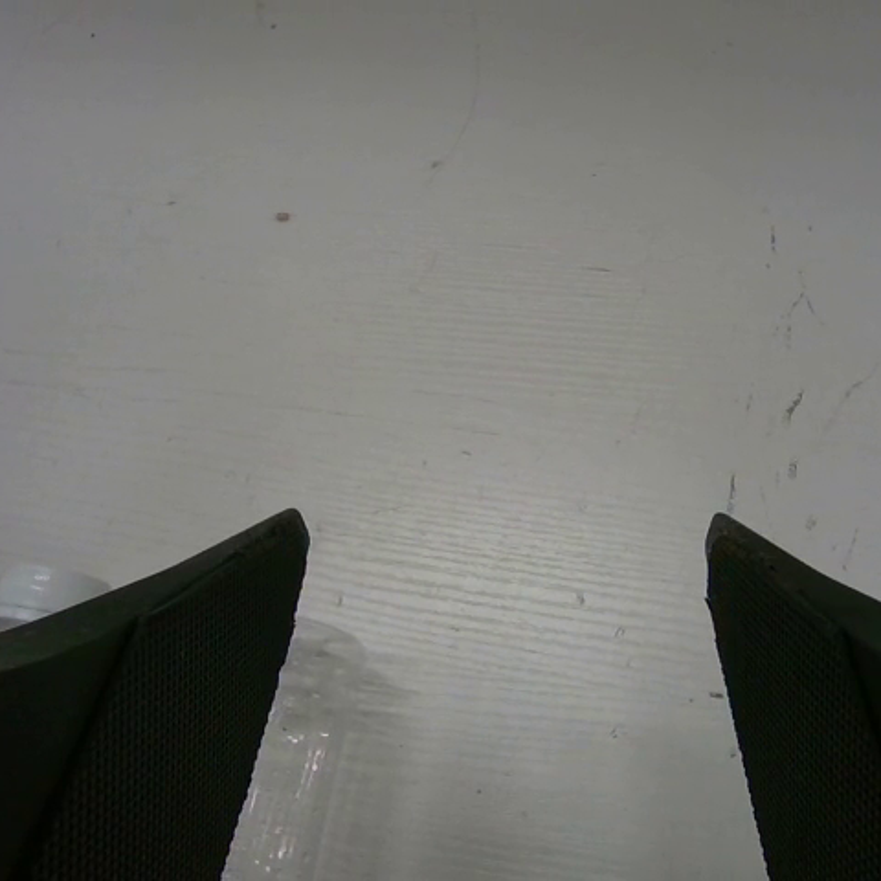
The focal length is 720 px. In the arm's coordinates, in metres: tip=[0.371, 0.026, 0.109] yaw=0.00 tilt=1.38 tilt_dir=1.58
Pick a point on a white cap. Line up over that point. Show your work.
White cap: at (39, 586)
Where the gripper would land: (528, 640)
Gap right in the image ≈ -0.140 m
Gap up in the image ≈ 0.006 m
Image right, in the arm's axes = (cos(yaw), sin(yaw)) = (cos(0.00), sin(0.00)) = (1.000, 0.000)
Image up, in the arm's axes = (-sin(yaw), cos(yaw)) = (0.000, 1.000)
Move = gap right × image right + gap up × image up = -0.140 × (1.000, 0.000) + 0.006 × (0.000, 1.000) = (-0.140, 0.006) m
Target = tip + move = (0.371, 0.026) + (-0.140, 0.006) = (0.231, 0.032) m
Length of the move = √((-0.140)² + 0.006²) = 0.140 m
Lined up already (within 0.02 m)? 0.140 ≥ 0.02, so no
